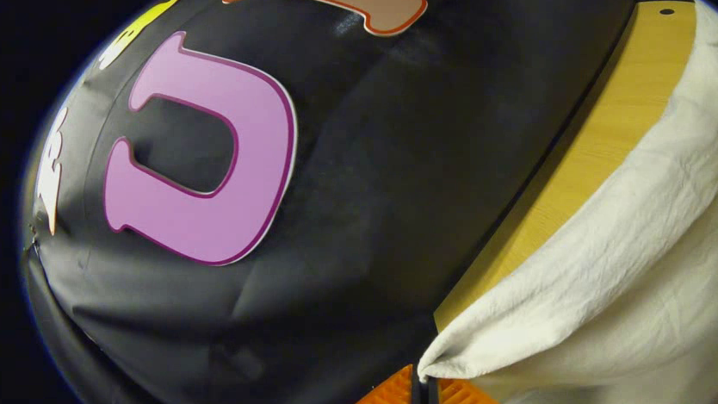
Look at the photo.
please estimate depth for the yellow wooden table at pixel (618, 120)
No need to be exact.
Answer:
Depth: 26 cm.
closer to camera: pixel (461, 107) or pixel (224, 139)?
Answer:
I'd say pixel (224, 139).
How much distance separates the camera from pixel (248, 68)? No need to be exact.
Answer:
Roughly 26 cm from the viewpoint.
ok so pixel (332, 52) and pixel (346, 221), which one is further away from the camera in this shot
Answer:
Pixel (346, 221) is further.
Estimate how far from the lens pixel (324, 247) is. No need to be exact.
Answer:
The camera is 37 cm from pixel (324, 247).
